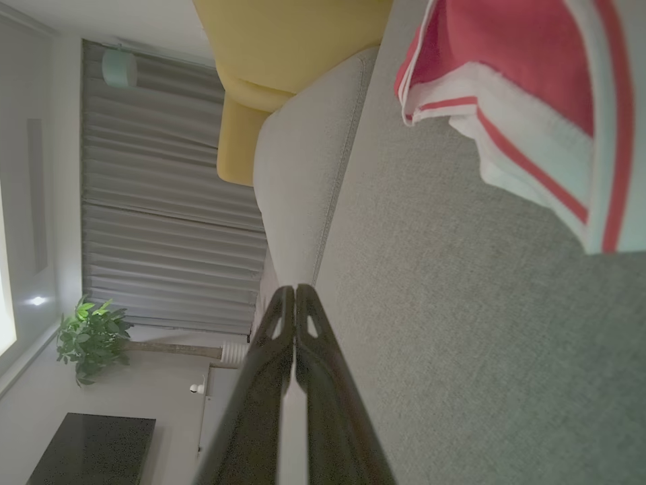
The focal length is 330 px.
Is the pleated curtain at (163, 223) more distant from the camera than 2 meters? yes
In this picture, how far from the camera is the potted plant at (93, 336)? Report lengths in meters. 2.91
how far is the potted plant at (93, 336) from the spot at (103, 29) in real life
Report lengths in meters. 2.62
Report the depth value at the spot at (98, 68). Report lengths in meters. 3.09
